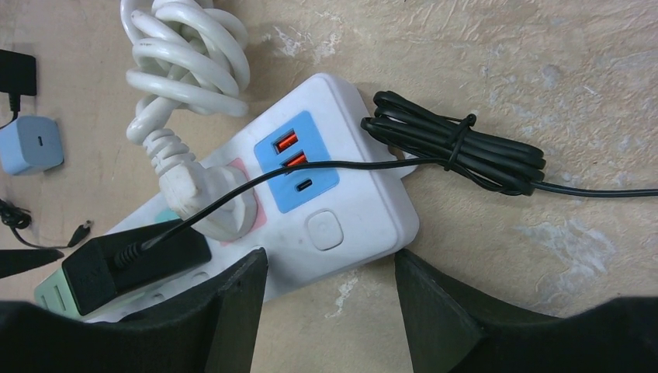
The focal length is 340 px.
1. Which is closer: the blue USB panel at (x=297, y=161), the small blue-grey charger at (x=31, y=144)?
The nearer one is the blue USB panel.
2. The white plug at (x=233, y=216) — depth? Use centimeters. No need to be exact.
Looks like 15 cm.
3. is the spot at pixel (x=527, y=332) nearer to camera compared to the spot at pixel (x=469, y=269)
yes
